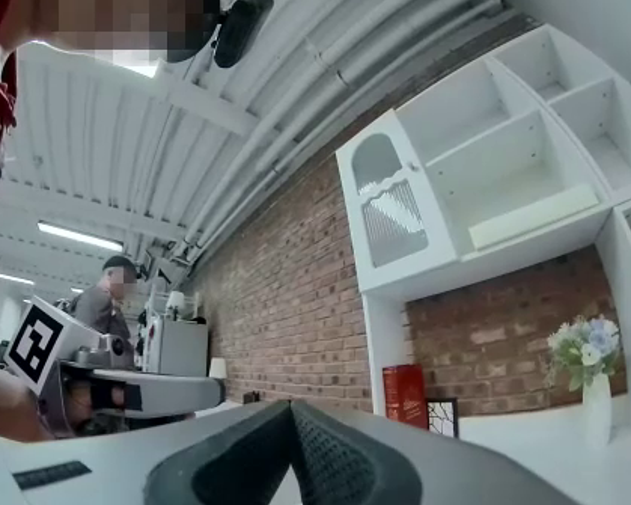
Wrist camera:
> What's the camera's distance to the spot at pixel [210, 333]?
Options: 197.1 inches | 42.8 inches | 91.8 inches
91.8 inches
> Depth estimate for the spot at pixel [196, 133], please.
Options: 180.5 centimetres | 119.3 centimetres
180.5 centimetres
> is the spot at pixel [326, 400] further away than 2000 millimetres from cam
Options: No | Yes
No
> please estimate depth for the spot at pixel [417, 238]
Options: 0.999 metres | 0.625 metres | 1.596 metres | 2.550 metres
0.625 metres
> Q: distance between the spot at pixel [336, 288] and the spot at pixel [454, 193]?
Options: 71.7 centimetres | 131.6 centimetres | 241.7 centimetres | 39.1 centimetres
71.7 centimetres
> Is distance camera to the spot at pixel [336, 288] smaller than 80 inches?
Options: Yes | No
Yes
